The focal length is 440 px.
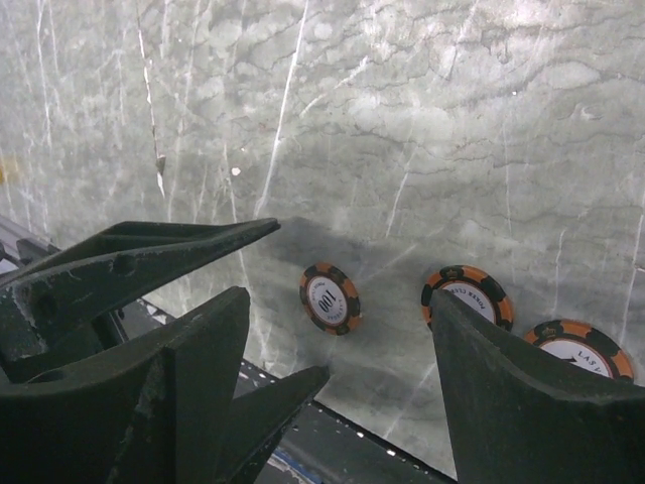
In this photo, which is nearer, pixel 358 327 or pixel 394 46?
pixel 394 46

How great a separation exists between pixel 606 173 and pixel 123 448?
147mm

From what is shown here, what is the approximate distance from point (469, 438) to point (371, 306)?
121 mm

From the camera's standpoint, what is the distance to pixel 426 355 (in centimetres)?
20.2

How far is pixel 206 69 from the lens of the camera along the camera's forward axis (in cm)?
24.9

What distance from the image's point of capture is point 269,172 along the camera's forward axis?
0.239 metres

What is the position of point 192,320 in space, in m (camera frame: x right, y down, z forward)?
(-0.032, 0.019, 0.110)

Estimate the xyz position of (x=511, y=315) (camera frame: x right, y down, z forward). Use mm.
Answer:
(74, 29, 166)

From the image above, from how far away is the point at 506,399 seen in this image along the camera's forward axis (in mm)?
72

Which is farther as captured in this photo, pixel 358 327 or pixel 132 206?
pixel 132 206

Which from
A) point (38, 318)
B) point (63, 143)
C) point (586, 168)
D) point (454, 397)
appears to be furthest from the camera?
point (63, 143)

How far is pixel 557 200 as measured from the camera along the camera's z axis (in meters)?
0.144

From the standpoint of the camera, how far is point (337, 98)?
0.195m

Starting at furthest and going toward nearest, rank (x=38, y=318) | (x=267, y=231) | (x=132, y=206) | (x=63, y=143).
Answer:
(x=63, y=143) → (x=132, y=206) → (x=267, y=231) → (x=38, y=318)

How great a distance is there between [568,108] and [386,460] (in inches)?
7.92

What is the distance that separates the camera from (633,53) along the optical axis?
0.391 ft

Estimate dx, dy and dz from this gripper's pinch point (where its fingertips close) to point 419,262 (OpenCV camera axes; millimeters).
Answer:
(37, -9, 40)

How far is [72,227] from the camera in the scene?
462 millimetres

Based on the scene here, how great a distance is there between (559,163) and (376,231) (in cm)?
8.4

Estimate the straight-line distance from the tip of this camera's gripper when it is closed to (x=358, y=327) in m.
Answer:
0.083

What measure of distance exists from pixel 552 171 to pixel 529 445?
0.108 meters

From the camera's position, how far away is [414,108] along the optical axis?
0.171 meters

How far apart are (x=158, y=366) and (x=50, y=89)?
404 millimetres

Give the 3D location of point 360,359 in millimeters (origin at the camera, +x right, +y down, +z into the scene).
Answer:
(21, 63, 233)

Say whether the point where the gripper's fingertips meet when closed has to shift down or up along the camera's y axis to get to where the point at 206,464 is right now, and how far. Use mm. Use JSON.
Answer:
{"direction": "down", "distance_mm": 38}

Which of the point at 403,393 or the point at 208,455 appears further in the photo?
the point at 403,393

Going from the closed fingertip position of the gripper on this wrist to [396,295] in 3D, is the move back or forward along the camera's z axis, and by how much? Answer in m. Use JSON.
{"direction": "forward", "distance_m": 0.055}
